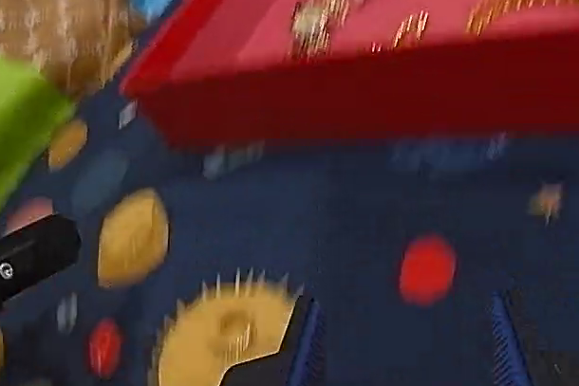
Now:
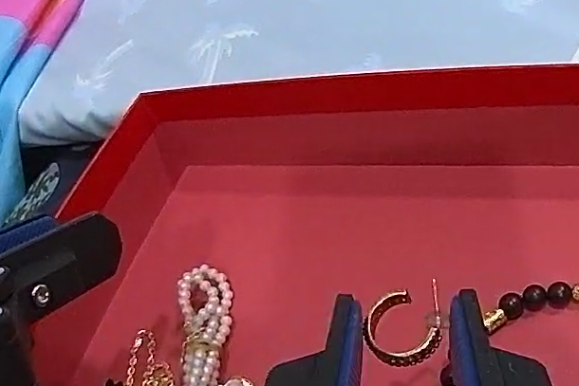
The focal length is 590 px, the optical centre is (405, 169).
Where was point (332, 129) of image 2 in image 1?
out of view
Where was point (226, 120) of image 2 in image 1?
out of view
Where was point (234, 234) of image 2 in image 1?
out of view
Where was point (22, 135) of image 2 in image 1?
out of view
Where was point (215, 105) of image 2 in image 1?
out of view
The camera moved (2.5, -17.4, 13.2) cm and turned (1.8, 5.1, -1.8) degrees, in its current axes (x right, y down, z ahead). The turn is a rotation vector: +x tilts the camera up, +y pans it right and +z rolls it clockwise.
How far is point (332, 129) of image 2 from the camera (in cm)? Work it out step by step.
In image 1: out of view, so can't triangulate
Estimated depth ≈ 23.6 cm
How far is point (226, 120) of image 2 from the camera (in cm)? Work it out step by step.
In image 1: out of view, so can't triangulate
Estimated depth ≈ 24.7 cm
